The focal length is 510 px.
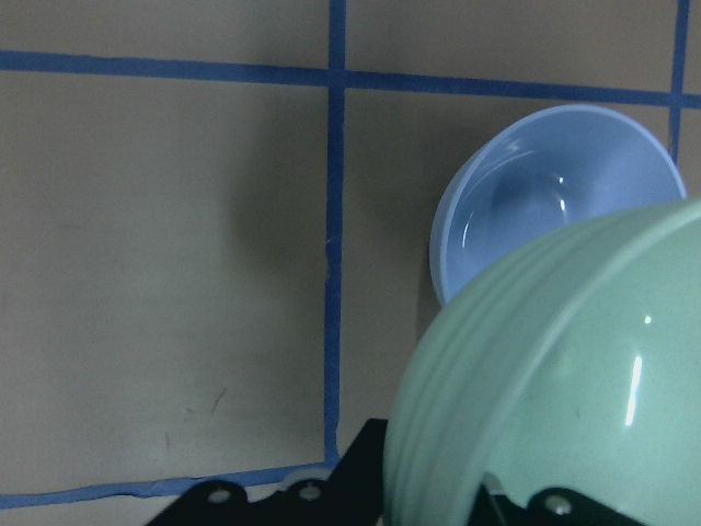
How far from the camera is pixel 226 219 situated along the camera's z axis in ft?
0.975

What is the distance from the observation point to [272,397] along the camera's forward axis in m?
0.316

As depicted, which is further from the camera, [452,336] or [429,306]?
[429,306]

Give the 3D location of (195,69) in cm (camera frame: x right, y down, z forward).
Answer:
(-8.8, -10.9, 28.4)

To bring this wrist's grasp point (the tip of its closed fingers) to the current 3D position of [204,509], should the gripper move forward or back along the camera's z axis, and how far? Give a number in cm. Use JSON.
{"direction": "back", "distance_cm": 5.6}

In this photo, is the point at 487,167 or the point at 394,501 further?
the point at 487,167

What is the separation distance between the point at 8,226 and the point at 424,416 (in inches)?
10.40

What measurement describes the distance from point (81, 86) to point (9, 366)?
159 mm

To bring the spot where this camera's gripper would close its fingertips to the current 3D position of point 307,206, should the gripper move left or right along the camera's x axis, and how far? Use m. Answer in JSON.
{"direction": "left", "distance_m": 0.040}

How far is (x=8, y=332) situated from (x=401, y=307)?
22.6 centimetres

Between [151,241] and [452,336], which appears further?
[151,241]

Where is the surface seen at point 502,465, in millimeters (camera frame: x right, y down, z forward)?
(47, 64, 162)

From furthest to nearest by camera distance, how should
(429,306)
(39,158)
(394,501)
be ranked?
(429,306) > (39,158) > (394,501)

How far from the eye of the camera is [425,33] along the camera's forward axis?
1.014 ft

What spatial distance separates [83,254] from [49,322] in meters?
0.043

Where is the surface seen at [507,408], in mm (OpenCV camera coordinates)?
(28, 26, 92)

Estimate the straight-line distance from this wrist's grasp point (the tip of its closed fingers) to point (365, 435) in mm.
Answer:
21

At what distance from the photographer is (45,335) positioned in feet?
0.929

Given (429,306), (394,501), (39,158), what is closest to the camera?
(394,501)

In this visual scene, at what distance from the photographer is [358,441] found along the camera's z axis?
5.57 inches

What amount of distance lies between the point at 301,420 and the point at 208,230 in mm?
132

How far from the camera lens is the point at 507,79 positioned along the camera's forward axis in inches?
12.76

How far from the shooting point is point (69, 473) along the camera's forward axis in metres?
0.295

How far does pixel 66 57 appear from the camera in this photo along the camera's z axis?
269 millimetres

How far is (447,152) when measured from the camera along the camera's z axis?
0.321 m

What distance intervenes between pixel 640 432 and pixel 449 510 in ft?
0.355

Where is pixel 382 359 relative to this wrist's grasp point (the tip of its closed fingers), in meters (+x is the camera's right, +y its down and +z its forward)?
(0.007, 0.004, 0.169)
